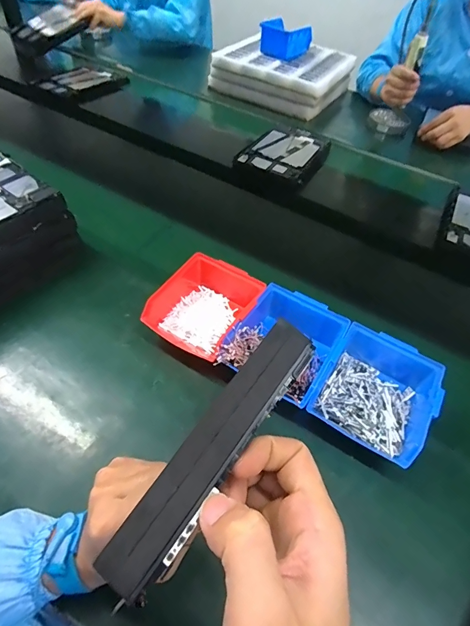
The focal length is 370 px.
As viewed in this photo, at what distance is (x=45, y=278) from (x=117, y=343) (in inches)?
6.22

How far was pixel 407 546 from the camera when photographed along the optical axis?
0.38 meters

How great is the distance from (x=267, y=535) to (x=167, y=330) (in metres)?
0.39

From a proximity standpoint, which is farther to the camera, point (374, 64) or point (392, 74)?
point (374, 64)

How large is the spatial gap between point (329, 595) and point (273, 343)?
4.62 inches

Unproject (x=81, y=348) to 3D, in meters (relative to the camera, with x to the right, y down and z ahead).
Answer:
(-0.208, 0.048, 0.503)

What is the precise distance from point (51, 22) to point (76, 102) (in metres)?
0.40

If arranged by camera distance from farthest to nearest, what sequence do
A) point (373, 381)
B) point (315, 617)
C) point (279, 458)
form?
point (373, 381) > point (279, 458) > point (315, 617)

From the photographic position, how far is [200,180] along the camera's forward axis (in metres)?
0.99

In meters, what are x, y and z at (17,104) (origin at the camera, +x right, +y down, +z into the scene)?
(-0.573, -0.550, 0.976)

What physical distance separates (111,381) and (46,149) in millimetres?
839

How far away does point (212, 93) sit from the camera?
1.13 meters

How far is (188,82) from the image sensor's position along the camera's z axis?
1569 mm

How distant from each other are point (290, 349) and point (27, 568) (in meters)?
0.28

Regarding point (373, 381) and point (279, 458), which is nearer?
point (279, 458)

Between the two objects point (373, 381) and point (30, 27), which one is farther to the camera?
point (30, 27)

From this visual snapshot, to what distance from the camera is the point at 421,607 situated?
1.148ft

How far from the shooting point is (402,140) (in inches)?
43.23

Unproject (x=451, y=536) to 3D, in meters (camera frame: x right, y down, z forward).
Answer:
(0.226, 0.234, 0.386)

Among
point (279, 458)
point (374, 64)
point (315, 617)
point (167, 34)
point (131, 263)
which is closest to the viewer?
point (315, 617)

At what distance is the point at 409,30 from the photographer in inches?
39.83

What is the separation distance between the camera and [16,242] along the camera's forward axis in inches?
20.15

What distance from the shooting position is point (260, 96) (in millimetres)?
1068
